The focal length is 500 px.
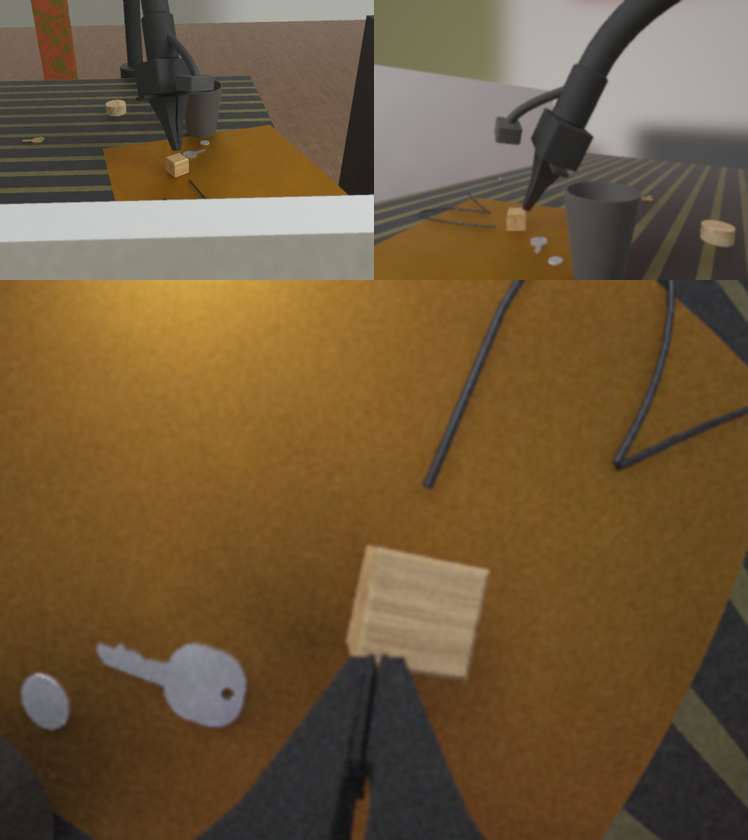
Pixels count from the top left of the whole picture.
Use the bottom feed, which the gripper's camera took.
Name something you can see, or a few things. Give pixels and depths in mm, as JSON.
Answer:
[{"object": "coin", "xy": [45, 702], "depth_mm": 133}, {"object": "key", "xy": [188, 678], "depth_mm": 137}, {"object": "cube", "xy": [418, 611], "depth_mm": 118}]

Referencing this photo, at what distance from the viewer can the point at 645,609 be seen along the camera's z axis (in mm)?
156

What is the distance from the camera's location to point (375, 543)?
0.474ft

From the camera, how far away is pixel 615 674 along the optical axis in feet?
0.51

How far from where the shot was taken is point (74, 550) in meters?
0.13

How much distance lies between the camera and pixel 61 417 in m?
0.13

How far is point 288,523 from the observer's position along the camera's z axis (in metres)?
0.14

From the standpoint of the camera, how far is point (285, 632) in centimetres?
14.3

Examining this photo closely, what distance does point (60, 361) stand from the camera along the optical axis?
13.0 cm
